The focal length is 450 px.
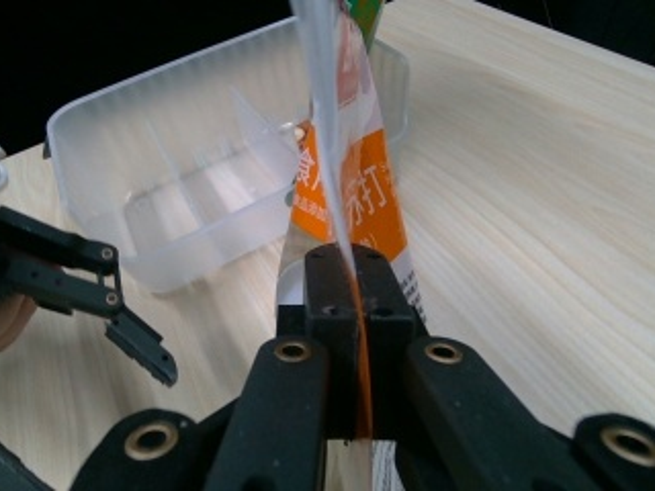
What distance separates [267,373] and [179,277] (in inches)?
9.82

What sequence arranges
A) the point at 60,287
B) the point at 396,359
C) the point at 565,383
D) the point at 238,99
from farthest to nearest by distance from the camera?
the point at 238,99 → the point at 565,383 → the point at 60,287 → the point at 396,359

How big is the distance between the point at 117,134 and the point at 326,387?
345 millimetres

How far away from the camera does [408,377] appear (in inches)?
2.78

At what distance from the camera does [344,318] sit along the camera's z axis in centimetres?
7.6

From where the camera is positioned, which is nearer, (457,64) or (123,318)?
(123,318)

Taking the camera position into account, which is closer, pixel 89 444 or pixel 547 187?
pixel 89 444

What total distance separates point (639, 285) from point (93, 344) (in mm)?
346

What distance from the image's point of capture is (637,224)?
1.004 ft

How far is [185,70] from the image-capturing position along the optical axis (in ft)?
1.127

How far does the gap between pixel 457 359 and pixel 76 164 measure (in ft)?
1.073

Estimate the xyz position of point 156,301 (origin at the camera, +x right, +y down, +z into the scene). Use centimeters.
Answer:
(-12.1, 4.0, 30.6)

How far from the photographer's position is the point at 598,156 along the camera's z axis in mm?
353

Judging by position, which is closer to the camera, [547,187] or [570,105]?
[547,187]

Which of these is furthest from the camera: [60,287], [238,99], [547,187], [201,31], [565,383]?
[201,31]

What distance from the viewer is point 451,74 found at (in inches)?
17.86

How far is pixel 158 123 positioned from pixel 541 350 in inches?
12.54

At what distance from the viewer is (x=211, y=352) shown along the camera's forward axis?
276 mm

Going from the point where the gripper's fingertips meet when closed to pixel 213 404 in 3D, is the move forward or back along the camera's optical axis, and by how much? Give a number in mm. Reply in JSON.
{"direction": "forward", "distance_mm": 141}

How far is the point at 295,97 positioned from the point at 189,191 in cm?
13.1

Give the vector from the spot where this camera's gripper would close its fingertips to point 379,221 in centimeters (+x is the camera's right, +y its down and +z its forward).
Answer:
(1.4, -1.3, 1.7)

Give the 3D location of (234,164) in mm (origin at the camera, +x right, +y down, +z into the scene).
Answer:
(-84, -72, 394)

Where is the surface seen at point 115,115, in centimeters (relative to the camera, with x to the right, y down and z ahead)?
(-16.5, -10.1, 33.5)

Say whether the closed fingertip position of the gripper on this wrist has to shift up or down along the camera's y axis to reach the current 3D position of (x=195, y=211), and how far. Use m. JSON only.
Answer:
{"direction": "up", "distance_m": 0.034}

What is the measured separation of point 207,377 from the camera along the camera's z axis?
0.266 metres

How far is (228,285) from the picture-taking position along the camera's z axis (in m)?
0.310

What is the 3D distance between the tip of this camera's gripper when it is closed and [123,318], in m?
0.128
